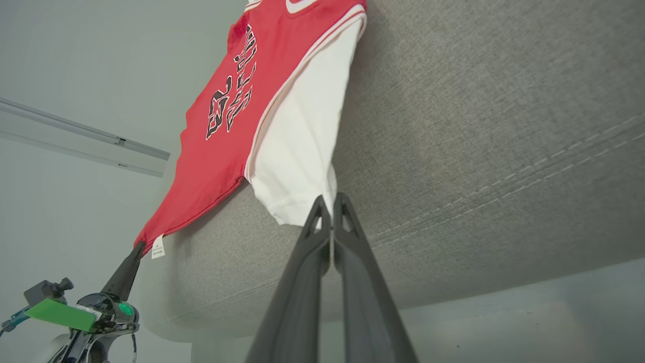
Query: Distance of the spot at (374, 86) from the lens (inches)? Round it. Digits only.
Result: 6
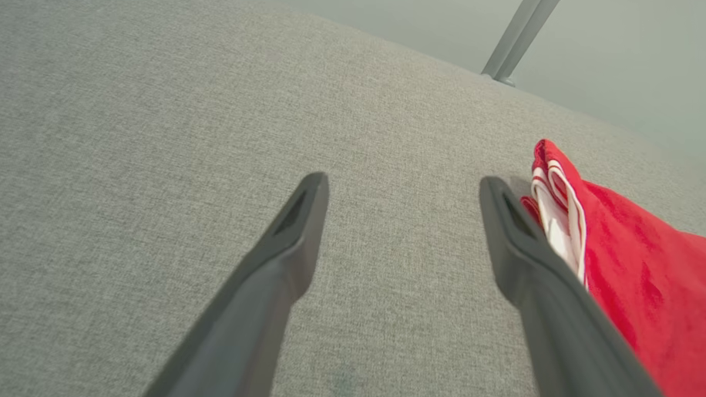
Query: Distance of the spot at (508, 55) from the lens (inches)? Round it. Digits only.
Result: 27
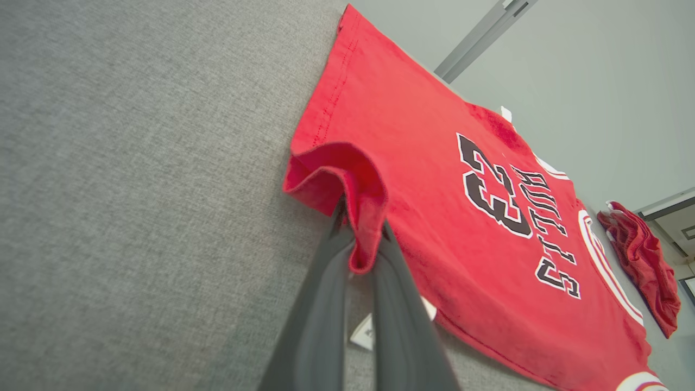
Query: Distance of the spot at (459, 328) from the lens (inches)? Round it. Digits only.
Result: 5
